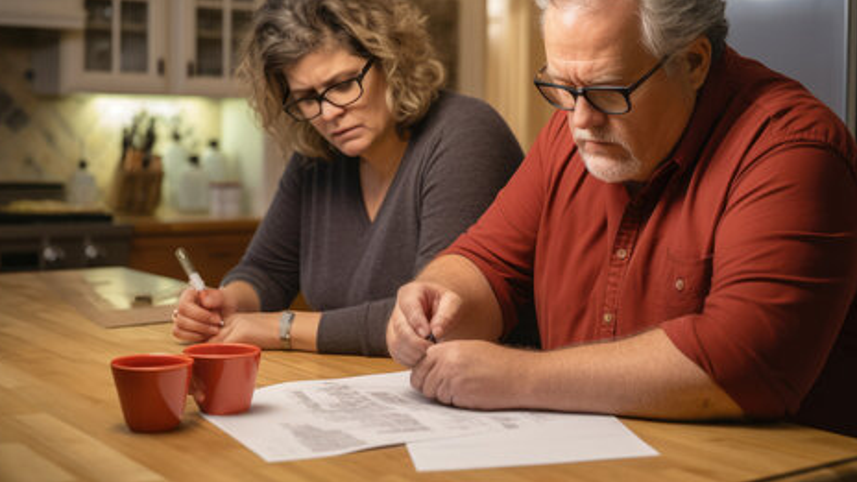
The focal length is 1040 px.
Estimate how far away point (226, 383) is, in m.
1.193
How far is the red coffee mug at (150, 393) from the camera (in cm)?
112.6
